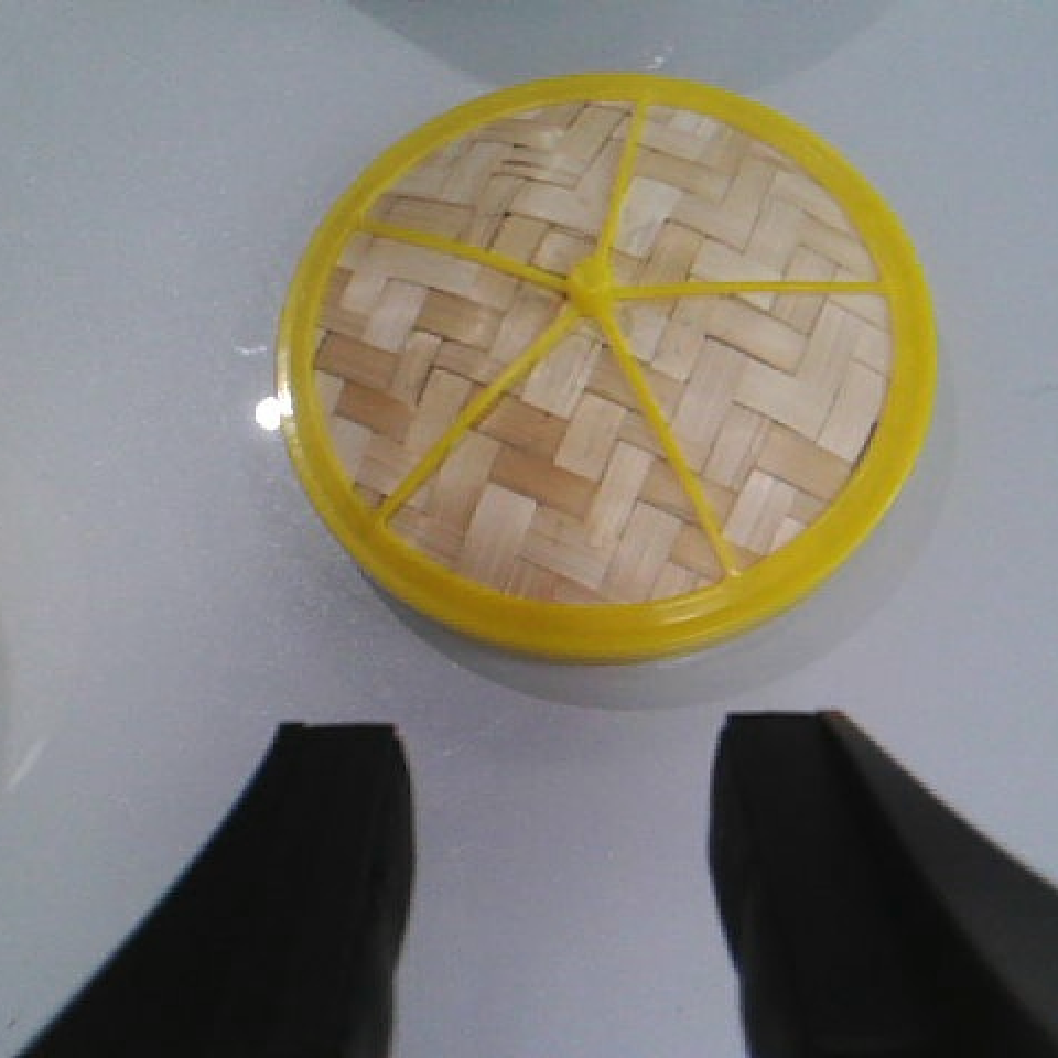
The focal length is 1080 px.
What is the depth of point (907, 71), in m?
0.429
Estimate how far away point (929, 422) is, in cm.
37.3
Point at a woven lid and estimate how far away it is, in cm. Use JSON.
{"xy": [609, 347], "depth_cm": 34.9}
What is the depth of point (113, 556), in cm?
37.6
